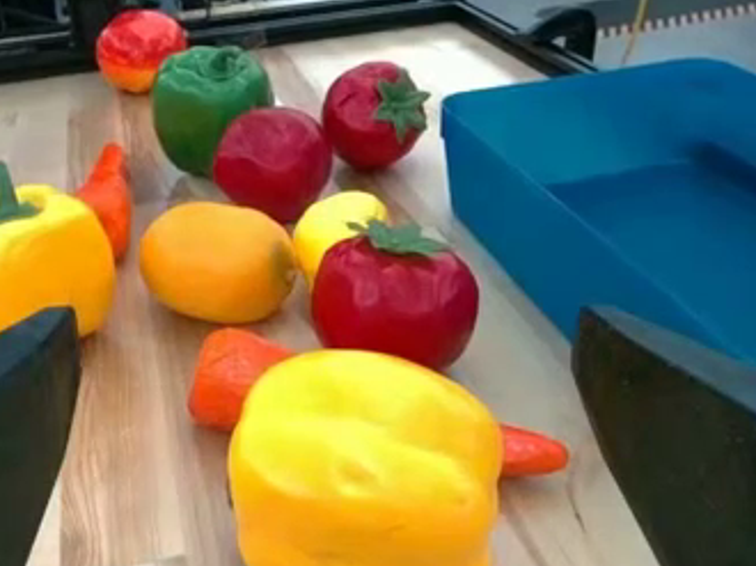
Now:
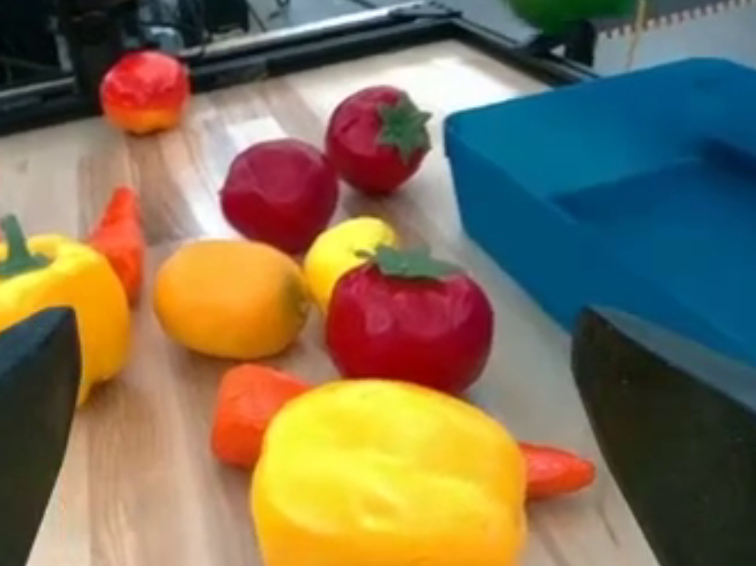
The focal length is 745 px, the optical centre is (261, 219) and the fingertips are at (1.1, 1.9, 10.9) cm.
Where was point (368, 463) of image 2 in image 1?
[348, 433]
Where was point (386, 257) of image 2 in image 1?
[377, 231]
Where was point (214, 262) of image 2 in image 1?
[202, 225]
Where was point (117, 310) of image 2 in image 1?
[104, 265]
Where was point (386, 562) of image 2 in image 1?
[359, 529]
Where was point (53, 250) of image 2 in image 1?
[42, 201]
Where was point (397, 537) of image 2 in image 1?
[372, 505]
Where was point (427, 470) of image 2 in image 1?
[406, 443]
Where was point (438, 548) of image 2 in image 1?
[412, 519]
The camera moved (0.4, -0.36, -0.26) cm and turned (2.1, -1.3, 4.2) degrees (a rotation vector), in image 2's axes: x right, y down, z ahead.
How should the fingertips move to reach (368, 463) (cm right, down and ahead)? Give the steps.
Same point in image 1: (348, 433)
Lens distortion: small
Corrected for the turn = (348, 433) rotated by (-2.1, 1.3, -4.2) degrees = (383, 456)
Parallax in x = 383 - 368 = 15 px
Pixels from centre = 383 - 261 = 122 px
Depth = (focal length * move right - pixels from centre * move ahead) / parallax = (745 * 0.4 - 122 * (-0.26)) / 15 = (298 - (-31.72)) / 15 = 329.72 / 15 = 22.0 cm
Right of the camera = (x - centre x) * depth / focal length = (368 - 261) * 22.0 / 745 = 3.2 cm
Down from the camera = (y - centre y) * depth / focal length = (463 - 219) * 22.0 / 745 = 7.2 cm
From the fingertips = (right, down, depth) - fingertips = (3.2, 7.2, 22.0) - (1.1, 1.9, 10.9) = (2.1, 5.3, 11.1) cm
If I closed now, would that point be between the fingertips? no
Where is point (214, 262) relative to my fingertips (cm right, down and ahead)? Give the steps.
Same point in image 1: (202, 225)
Lens distortion: small
Corrected for the turn = (202, 225) rotated by (-2.1, 1.3, -4.2) degrees = (221, 256)
Parallax in x = 221 - 214 = 7 px, too small to triangulate
Estimated depth ~ 35.5 cm
Right of the camera = (x - centre x) * depth / focal length = (214 - 261) * 35.5 / 745 = -2.2 cm
Down from the camera = (y - centre y) * depth / focal length = (262 - 219) * 35.5 / 745 = 2.0 cm
From the fingertips = (right, down, depth) - fingertips = (-2.2, 2.0, 35.5) - (1.1, 1.9, 10.9) = (-3.3, 0.1, 24.6) cm
If I closed now, would that point be between the fingertips? no
